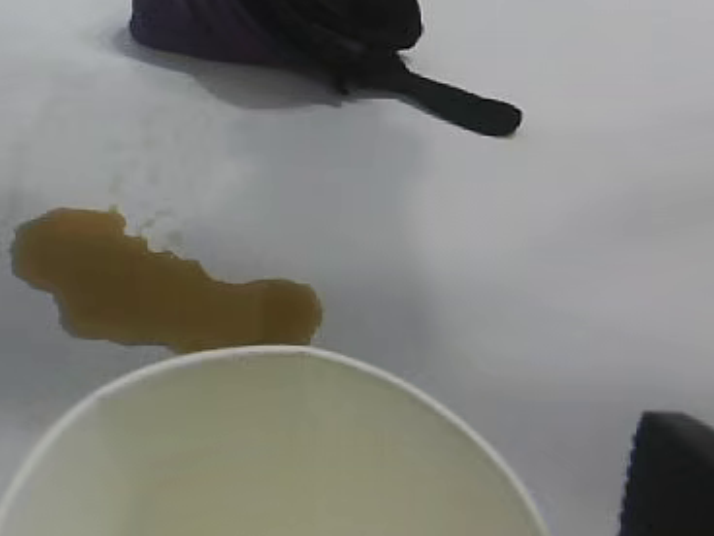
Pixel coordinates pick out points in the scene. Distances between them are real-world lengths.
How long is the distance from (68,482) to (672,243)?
209 mm

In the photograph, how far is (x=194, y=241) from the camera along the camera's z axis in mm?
266

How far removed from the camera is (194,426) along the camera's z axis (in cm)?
14.3

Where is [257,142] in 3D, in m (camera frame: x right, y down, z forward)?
(-0.031, -0.039, 0.307)

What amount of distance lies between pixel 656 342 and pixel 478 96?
0.115 meters

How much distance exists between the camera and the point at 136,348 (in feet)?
0.764

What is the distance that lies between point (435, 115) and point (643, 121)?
0.071 metres

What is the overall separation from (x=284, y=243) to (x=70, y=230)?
2.23 inches

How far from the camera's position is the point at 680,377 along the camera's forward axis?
24.6cm

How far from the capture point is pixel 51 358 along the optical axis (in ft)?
0.745

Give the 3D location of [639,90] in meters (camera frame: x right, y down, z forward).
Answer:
(0.098, -0.062, 0.358)

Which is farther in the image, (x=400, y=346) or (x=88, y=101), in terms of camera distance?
(x=88, y=101)

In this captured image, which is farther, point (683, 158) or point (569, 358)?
point (683, 158)

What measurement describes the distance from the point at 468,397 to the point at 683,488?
123 millimetres

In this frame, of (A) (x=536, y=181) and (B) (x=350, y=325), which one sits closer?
(B) (x=350, y=325)

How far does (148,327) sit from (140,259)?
2.5 cm

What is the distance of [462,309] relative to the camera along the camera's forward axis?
0.842ft

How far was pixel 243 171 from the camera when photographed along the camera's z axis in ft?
0.963

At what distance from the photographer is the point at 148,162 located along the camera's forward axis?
29.3cm

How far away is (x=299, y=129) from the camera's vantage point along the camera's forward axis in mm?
315

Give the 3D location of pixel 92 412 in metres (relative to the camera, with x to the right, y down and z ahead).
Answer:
(-0.033, 0.018, 0.125)
